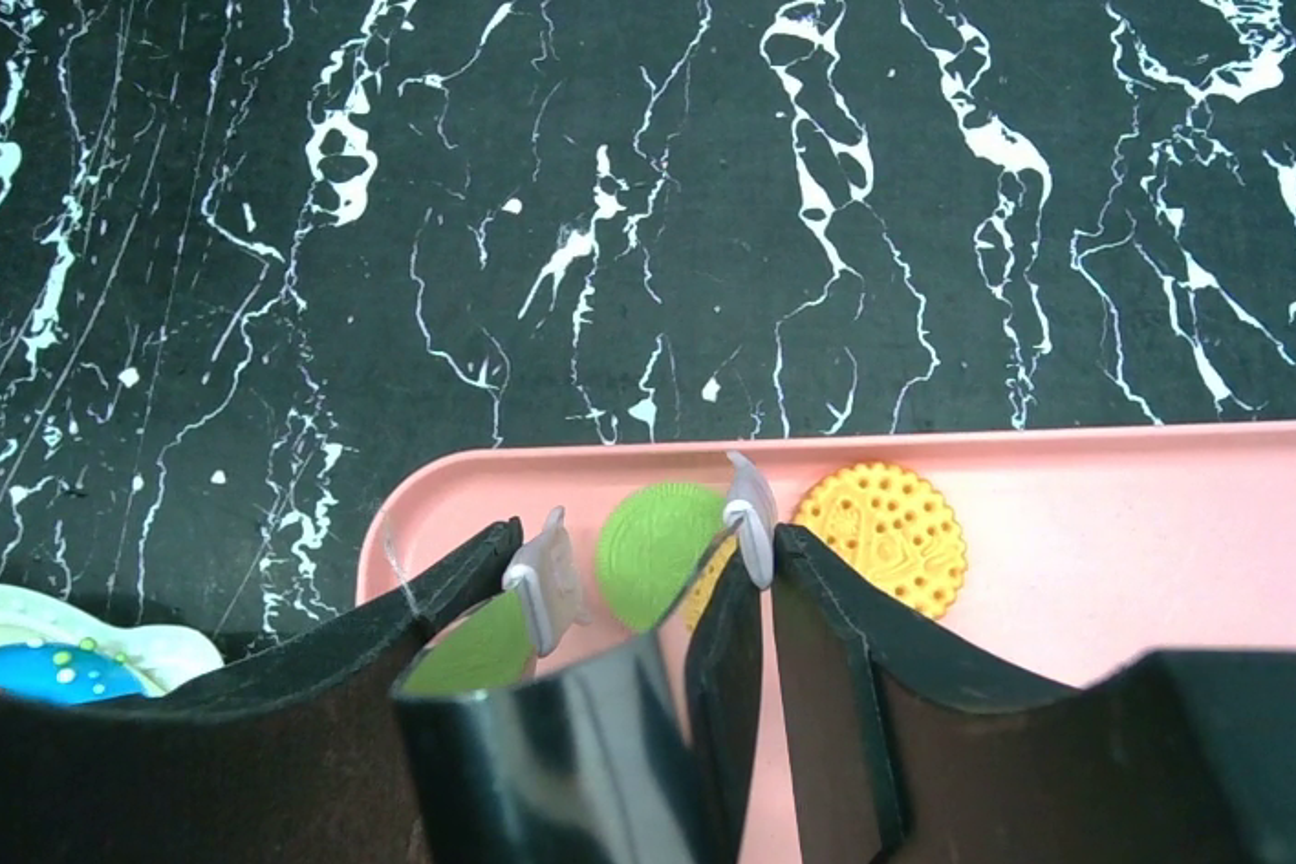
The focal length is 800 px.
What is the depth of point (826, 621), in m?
0.094
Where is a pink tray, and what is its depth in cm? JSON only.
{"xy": [1188, 531], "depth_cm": 21.6}
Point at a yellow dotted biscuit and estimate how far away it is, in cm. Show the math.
Position in the image: (886, 531)
Opposite edges: (828, 475), (963, 581)
Size in the image = √((963 - 828)² + (581 - 475)²) = 172 px
Actual size ≈ 4.5 cm
Distance from the camera = focal length × actual size / size in the image = 800 × 4.5 / 172 = 20.9 cm
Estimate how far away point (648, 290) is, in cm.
24.9
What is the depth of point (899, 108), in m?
0.256
